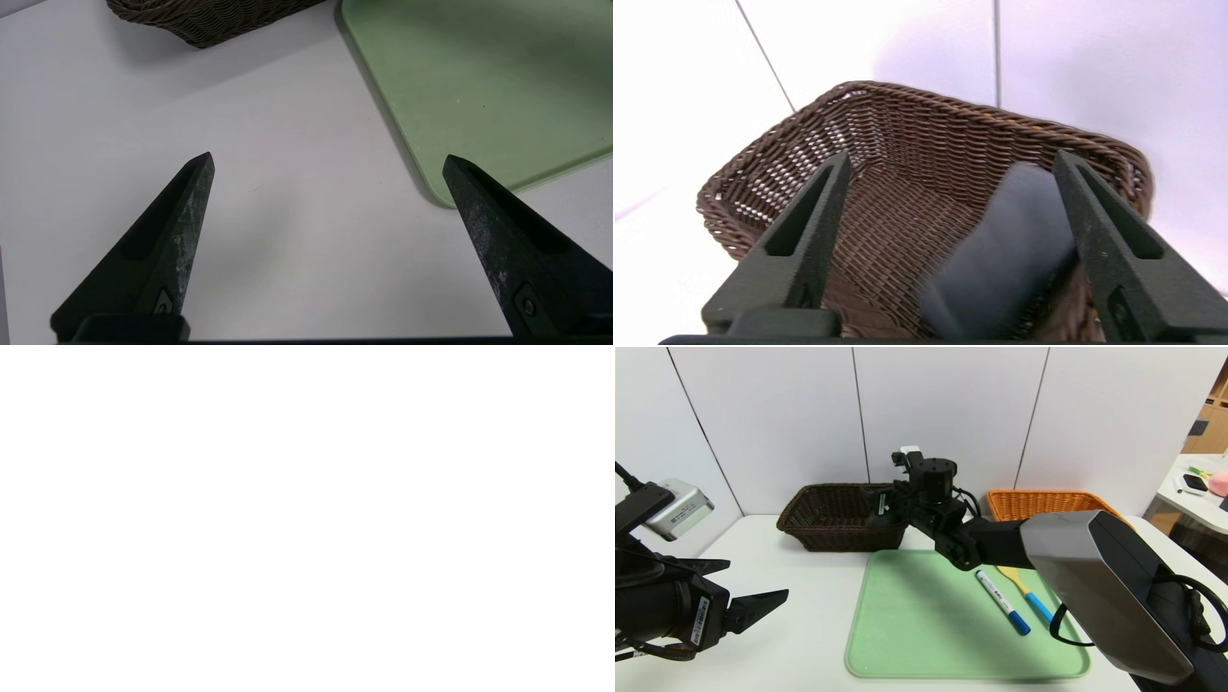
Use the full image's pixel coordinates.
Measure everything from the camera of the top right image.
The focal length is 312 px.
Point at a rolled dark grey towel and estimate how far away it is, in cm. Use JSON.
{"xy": [1012, 239], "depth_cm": 20.1}
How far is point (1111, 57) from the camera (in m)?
0.173
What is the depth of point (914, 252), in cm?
27.6
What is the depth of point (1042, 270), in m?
0.202
